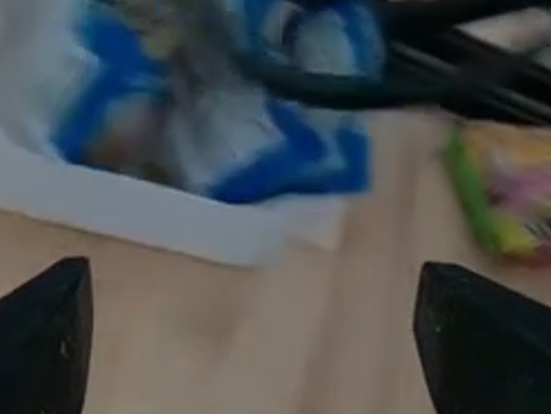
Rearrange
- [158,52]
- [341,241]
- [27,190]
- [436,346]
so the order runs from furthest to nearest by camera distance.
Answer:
1. [341,241]
2. [27,190]
3. [158,52]
4. [436,346]

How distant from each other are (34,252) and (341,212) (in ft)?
0.621

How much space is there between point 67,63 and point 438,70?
1.046 ft

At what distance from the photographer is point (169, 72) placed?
328mm

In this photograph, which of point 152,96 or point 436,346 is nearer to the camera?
point 436,346

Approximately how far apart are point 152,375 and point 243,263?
85 millimetres

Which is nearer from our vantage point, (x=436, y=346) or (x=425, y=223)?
(x=436, y=346)

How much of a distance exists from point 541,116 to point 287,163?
0.305 meters

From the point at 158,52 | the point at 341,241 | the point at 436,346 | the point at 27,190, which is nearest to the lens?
the point at 436,346

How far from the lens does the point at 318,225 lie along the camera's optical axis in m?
0.443

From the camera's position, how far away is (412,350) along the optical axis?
0.416 meters

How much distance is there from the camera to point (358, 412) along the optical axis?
382mm

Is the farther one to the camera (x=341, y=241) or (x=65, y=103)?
(x=341, y=241)

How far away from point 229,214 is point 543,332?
0.991 ft

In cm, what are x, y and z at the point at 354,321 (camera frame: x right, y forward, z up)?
(4.2, 41.2, -6.3)

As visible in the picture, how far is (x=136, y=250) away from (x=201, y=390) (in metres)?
0.082

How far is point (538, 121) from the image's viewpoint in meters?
0.561

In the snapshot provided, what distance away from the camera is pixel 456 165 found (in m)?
0.501

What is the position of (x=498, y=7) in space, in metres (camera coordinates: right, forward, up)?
(0.148, 0.494, 0.134)

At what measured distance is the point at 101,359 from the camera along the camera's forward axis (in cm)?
34.6

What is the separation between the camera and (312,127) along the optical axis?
0.330m

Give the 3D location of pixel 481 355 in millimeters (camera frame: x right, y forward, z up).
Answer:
(24, 90, -17)

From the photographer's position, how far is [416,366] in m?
0.410
